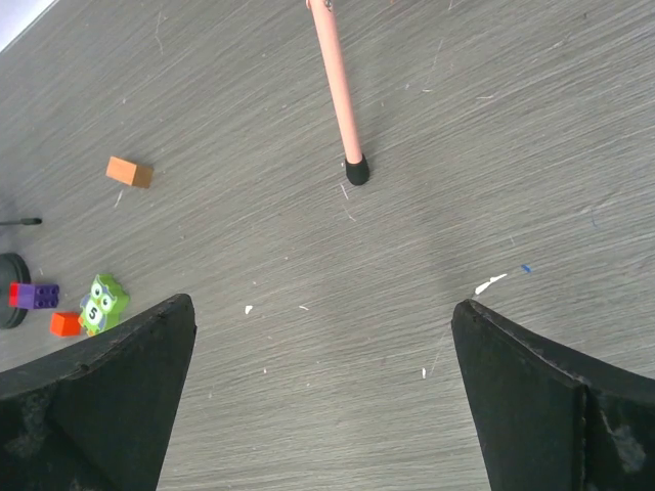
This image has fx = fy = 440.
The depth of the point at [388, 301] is 37.6 centimeters.
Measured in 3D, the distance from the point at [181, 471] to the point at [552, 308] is 41.2 centimeters.
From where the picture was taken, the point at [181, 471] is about 47.8 centimeters away.
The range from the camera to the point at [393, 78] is 38.5 centimeters.
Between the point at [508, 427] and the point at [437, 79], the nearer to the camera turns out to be the point at [508, 427].
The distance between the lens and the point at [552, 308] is 31.6 centimeters.
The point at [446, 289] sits 35.3 centimeters from the camera.
